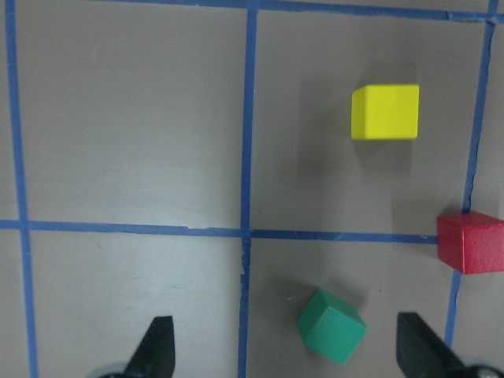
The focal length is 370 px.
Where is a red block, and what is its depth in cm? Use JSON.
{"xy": [469, 238], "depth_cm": 35.7}
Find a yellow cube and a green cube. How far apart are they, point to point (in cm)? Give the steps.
Yellow cube: pixel (383, 108), depth: about 33.3 cm
Green cube: pixel (331, 326), depth: about 36.1 cm
Difference in the image plane: about 21.3 cm
Depth difference = 36.1 - 33.3 = 2.8 cm
Distance = sqrt(difference in the image plane^2 + depth difference^2) = sqrt(21.3^2 + 2.8^2) = 21.5 cm
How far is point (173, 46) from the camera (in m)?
0.369
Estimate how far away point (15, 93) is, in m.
0.372
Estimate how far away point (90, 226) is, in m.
0.394
